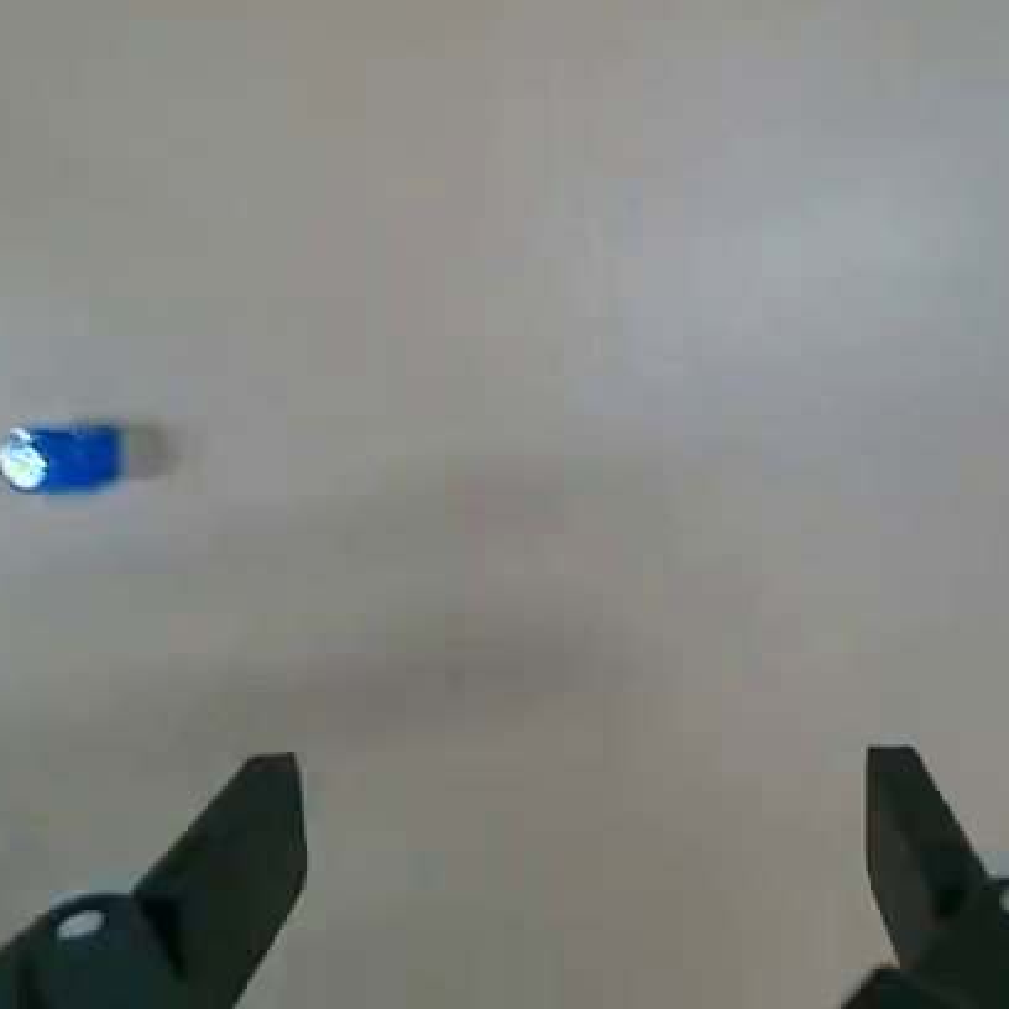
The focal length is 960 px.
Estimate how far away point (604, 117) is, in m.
0.51
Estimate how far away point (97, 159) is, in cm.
50.0
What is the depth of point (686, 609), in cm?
52.1
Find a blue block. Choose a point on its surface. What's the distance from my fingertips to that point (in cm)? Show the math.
Where the fingertips would meet: at (593, 755), depth ≈ 15.6 cm
Blue block: at (75, 458), depth ≈ 45.8 cm
Forward = object depth - fingertip depth = 45.8 - 15.6 = 30.2 cm
Right of the fingertips ≈ -26.6 cm
Down from the fingertips ≈ -3.6 cm
Total distance = √(forward² + right² + down²) = √(30.2² + (-26.6)² + (-3.6)²) = 40.4 cm
